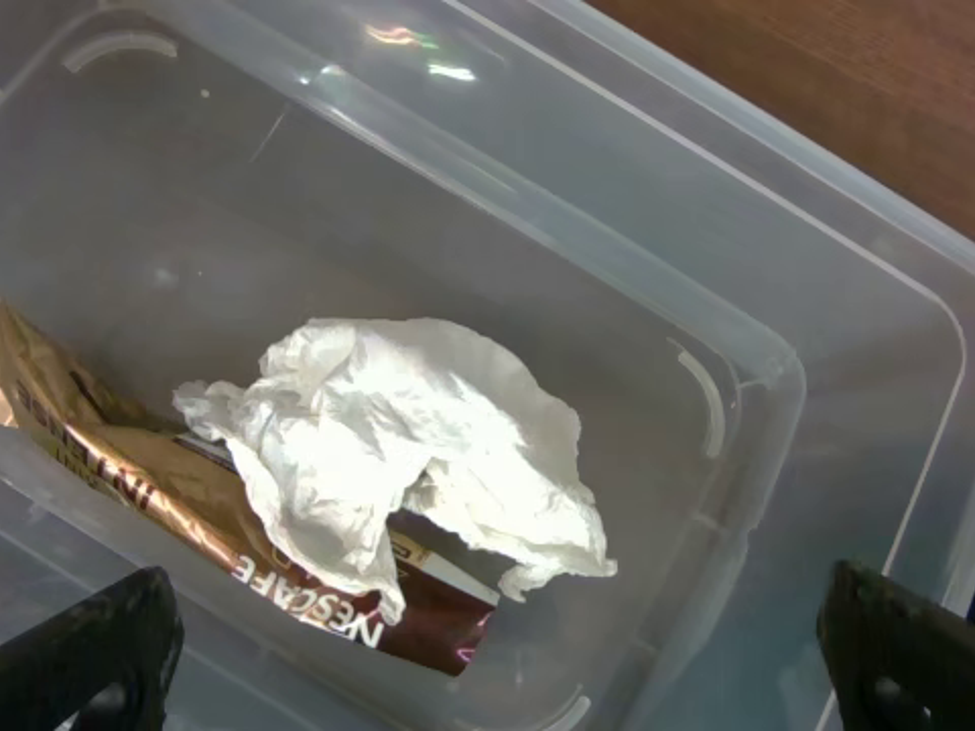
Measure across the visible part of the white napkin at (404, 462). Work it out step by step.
True span ≈ 9.8 cm
Edge pixels: (250, 503), (578, 417)
Apparent span = √((578 − 250)² + (503 − 417)²) = 339 px
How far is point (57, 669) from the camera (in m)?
0.070
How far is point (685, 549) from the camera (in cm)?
22.9
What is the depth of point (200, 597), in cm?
20.9
